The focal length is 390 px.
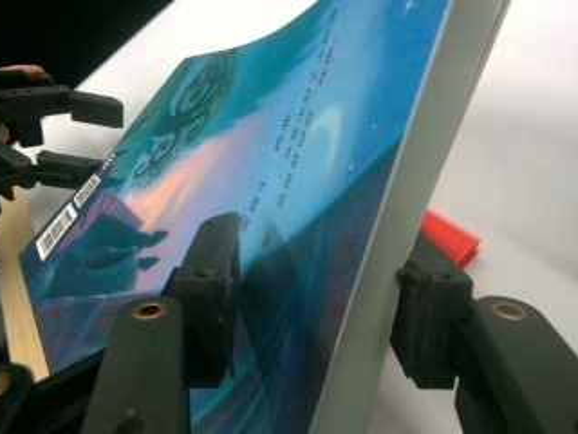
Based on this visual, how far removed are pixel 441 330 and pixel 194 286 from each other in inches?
1.82

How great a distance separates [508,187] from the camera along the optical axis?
18.1 centimetres

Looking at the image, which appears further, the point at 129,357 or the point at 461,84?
the point at 461,84

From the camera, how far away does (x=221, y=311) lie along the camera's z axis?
0.239ft

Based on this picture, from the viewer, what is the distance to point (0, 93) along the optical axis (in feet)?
0.873

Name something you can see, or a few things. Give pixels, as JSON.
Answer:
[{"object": "teal picture book", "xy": [248, 163]}]

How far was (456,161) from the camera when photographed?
0.198 metres

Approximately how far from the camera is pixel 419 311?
0.075 m

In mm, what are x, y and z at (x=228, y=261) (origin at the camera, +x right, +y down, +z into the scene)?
(-13, 9, 80)

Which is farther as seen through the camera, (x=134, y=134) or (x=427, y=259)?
(x=134, y=134)

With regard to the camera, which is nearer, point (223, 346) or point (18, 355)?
point (223, 346)

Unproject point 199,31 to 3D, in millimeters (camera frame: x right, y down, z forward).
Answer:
(-91, -188, 392)

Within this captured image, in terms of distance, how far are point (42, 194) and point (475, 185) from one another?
35.9cm

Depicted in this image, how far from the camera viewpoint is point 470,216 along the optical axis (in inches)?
7.10

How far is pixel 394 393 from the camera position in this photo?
15.4 cm

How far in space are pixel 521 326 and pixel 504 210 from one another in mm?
124

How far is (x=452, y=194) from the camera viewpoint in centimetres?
18.9

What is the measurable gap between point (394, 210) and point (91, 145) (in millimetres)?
354
